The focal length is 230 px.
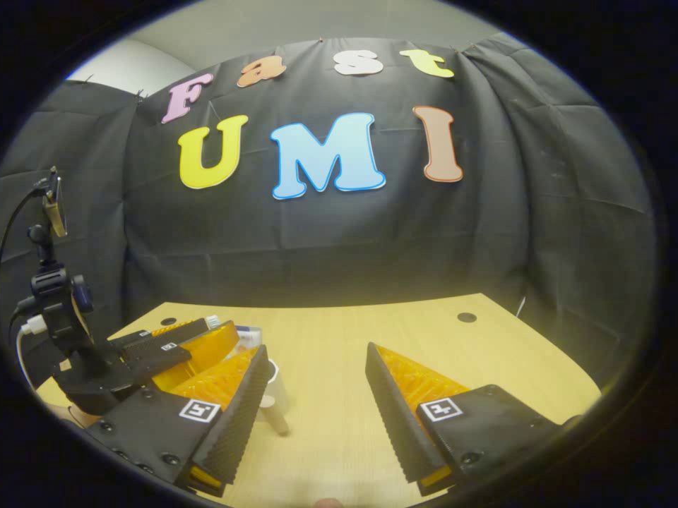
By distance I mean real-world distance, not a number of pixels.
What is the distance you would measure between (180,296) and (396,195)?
3.098 ft

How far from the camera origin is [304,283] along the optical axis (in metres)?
0.731

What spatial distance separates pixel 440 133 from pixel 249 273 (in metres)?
0.854

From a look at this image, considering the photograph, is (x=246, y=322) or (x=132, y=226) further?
(x=132, y=226)

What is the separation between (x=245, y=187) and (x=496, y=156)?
902 mm

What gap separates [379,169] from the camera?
649 mm

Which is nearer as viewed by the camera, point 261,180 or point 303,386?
point 303,386

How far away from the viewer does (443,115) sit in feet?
1.916

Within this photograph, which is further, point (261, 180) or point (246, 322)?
point (261, 180)

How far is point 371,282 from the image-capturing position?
0.712 m

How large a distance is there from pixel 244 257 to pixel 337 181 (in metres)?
0.425

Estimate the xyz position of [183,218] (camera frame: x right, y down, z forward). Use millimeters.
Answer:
(-604, -165, 723)

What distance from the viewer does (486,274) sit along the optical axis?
66.6 cm

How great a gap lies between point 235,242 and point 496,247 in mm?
908

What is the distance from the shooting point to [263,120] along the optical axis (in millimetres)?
661

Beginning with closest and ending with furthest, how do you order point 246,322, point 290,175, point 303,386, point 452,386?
point 452,386 < point 303,386 < point 246,322 < point 290,175

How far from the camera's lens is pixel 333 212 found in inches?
27.01

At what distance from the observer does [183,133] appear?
671 millimetres

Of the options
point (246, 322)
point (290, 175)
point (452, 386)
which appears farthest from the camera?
point (290, 175)

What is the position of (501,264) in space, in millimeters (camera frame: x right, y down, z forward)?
(579, 36, 653)

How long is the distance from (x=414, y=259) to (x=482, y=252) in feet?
0.834

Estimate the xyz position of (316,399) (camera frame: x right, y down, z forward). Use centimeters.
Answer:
(-2.9, 24.6, 27.1)

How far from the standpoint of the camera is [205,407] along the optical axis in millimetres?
57
